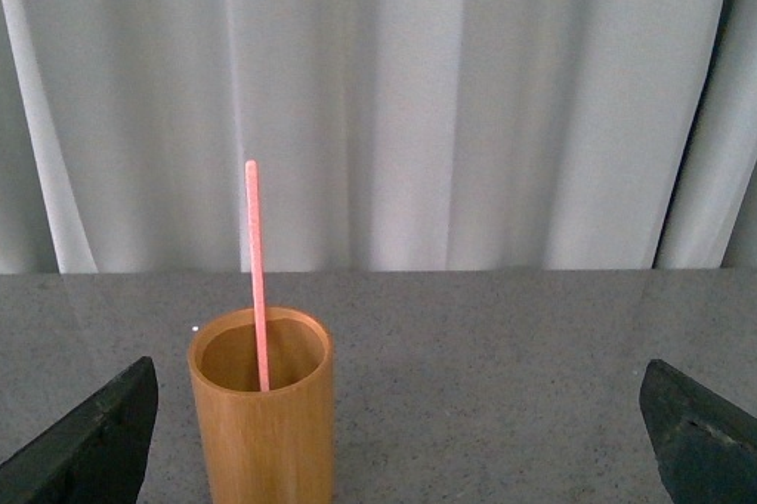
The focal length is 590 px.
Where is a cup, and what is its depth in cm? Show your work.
Pixel: (268, 442)
Edge pixels: (199, 430), (332, 425)
Apparent size = sqrt((332 - 199)^2 + (430 - 425)^2) = 133 px
Actual size ≈ 7.7 cm
Distance = focal length * actual size / apparent size = 590 * 7.7 / 133 = 34.2 cm
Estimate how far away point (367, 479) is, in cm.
41.6
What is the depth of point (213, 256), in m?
0.683
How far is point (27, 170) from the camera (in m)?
0.627
